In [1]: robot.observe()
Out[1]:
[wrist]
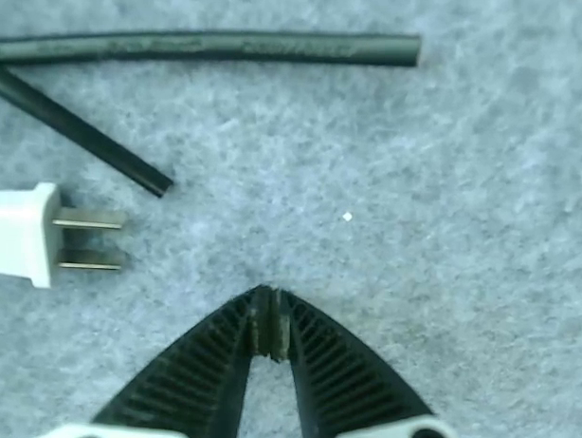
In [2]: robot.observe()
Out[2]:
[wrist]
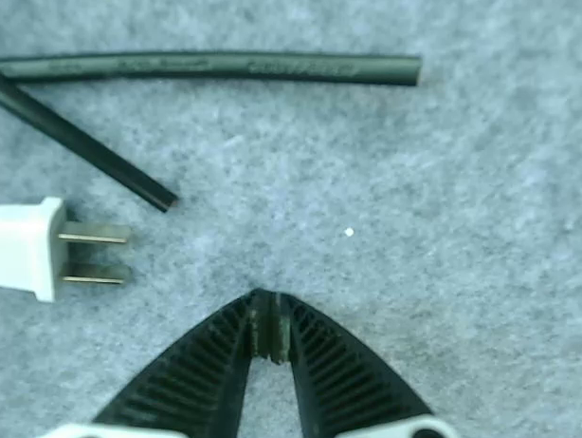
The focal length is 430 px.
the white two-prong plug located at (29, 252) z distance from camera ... 96 mm.
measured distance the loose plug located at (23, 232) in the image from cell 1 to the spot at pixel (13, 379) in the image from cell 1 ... 69 mm.
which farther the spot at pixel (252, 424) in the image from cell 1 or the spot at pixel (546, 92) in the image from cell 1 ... The spot at pixel (252, 424) in the image from cell 1.
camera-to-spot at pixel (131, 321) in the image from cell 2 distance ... 120 mm.
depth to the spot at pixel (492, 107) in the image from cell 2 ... 88 mm.
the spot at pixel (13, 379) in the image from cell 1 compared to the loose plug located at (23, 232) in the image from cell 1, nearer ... The loose plug located at (23, 232) in the image from cell 1.
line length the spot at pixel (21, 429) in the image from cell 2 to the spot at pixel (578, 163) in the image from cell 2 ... 181 mm.
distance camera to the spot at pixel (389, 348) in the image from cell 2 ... 119 mm.
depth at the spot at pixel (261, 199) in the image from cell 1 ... 101 mm.
